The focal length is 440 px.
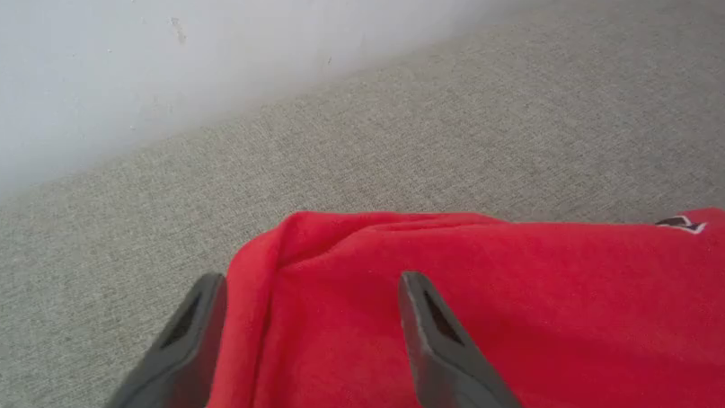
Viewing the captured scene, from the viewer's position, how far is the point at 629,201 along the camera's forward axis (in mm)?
219

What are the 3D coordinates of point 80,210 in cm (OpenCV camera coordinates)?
(-13.5, 0.3, 20.1)

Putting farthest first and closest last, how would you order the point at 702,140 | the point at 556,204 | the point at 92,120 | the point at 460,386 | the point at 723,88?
1. the point at 92,120
2. the point at 723,88
3. the point at 702,140
4. the point at 556,204
5. the point at 460,386

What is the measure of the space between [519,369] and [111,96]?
0.343 meters

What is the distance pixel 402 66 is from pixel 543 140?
0.103 meters

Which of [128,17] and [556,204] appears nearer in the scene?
[556,204]

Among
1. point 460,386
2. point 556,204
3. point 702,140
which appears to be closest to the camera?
point 460,386

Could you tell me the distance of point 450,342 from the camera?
0.083m

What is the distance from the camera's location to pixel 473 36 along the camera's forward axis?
0.326 metres

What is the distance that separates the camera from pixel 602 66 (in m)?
0.301

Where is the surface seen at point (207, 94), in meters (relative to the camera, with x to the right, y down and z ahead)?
(-0.131, -0.092, 0.377)

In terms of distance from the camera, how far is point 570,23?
34.3cm

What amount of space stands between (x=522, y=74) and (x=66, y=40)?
300 millimetres

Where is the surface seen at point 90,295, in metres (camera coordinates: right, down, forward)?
(-0.111, 0.037, 0.167)

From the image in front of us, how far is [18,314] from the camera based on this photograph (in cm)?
15.9

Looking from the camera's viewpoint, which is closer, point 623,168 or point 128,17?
point 623,168

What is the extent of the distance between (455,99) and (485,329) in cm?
17.2

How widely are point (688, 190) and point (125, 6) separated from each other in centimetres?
35.1

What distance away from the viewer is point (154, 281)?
0.567 feet

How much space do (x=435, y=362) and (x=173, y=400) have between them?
0.047m

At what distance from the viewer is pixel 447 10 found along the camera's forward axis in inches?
17.48

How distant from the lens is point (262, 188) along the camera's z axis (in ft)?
0.702

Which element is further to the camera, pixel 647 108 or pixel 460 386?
pixel 647 108
